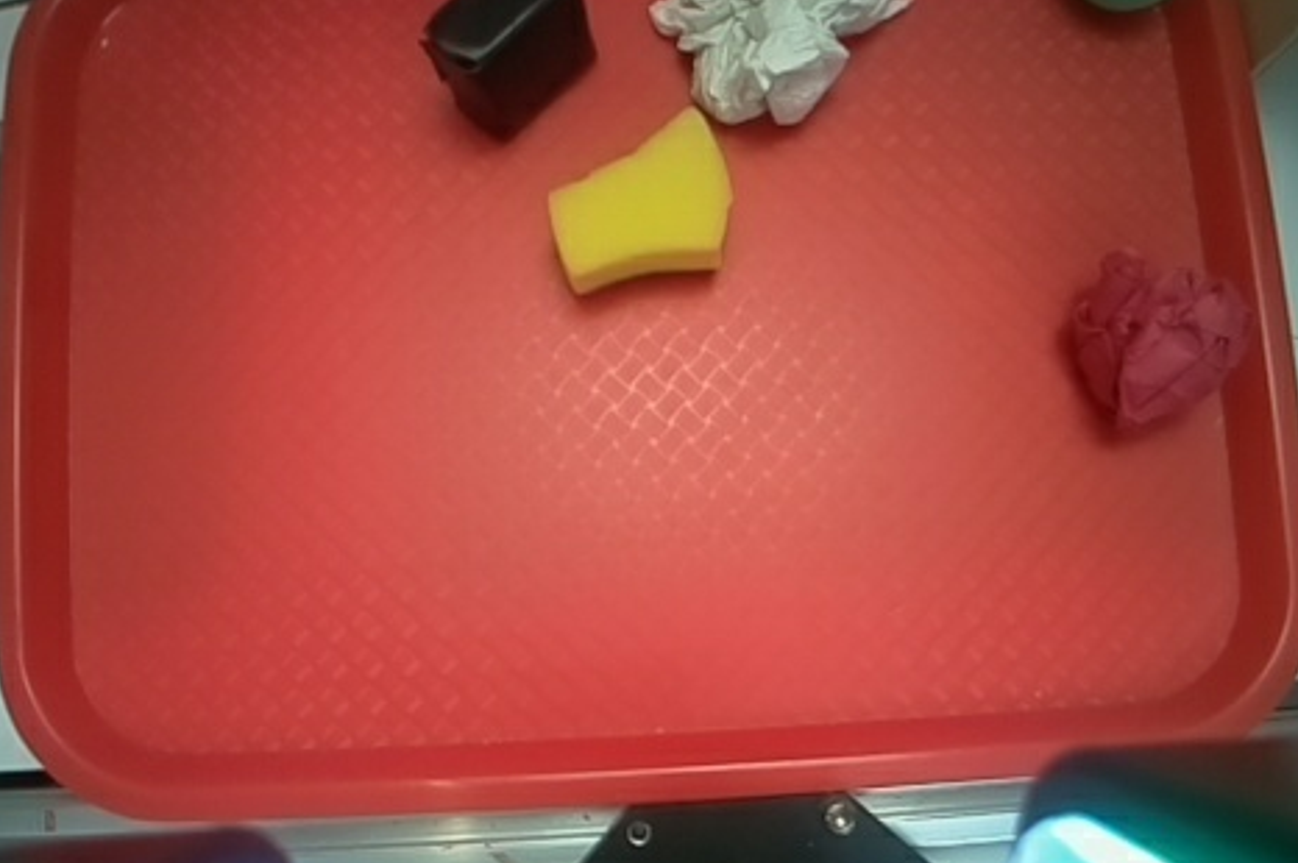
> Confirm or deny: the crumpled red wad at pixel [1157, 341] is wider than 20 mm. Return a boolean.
True
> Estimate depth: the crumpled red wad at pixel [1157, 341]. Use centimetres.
About 25.6 cm.
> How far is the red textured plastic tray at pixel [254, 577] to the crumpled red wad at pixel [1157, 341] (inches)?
Roughly 10.9 in.
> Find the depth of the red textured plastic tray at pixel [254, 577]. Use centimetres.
I'd say 28.3 cm.
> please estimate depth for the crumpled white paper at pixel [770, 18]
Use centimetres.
26.2 cm.
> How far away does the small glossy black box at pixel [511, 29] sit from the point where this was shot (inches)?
10.1 in.
